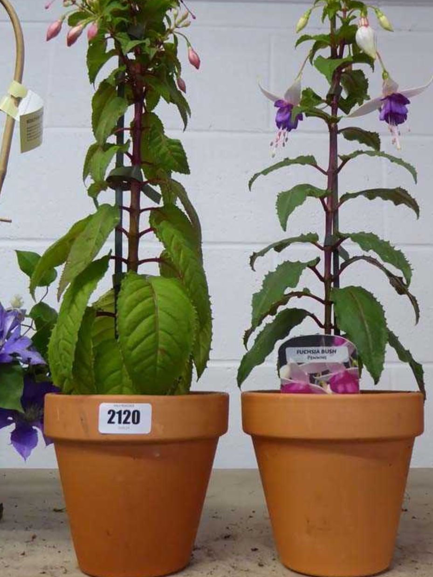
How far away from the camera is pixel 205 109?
65.4 inches

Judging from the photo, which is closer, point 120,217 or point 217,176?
point 120,217

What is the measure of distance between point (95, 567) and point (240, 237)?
39.0 inches

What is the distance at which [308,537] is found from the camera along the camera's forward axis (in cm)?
76

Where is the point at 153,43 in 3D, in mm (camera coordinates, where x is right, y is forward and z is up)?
(-75, 825, 291)

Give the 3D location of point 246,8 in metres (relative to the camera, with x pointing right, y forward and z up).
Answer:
(0.07, 1.70, 0.69)

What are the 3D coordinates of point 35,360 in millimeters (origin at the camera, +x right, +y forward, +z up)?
(-221, 876, -87)

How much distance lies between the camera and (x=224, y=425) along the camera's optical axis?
0.80 meters

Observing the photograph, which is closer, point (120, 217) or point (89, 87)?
point (120, 217)

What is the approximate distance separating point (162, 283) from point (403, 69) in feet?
3.83

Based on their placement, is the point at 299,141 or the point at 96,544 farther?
the point at 299,141

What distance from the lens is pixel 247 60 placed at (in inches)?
65.9

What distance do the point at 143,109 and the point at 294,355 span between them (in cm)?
36

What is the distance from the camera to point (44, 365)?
928 mm

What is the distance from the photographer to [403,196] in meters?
0.86

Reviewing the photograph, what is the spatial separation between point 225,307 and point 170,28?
0.88 meters

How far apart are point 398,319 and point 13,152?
3.24ft

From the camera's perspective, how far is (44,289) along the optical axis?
180 cm

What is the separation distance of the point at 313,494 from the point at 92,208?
1.08 meters

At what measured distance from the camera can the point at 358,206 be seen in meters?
1.64

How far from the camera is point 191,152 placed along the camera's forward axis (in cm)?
165
